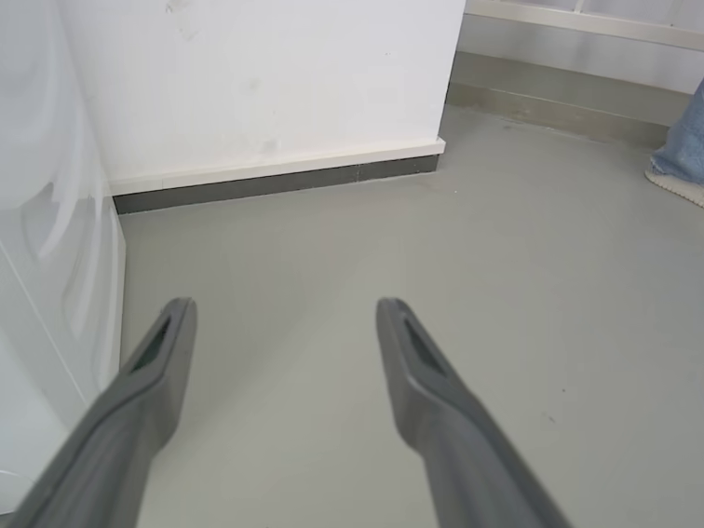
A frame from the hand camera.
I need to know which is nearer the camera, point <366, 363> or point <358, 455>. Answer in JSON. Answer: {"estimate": "point <358, 455>"}
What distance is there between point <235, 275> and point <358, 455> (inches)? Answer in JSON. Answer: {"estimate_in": 14.9}
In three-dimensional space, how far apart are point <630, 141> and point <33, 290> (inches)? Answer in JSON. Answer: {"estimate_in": 53.7}
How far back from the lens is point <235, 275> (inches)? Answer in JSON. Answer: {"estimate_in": 30.8}
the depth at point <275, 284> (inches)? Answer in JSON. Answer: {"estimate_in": 30.5}
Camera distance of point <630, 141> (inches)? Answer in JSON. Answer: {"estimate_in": 49.9}
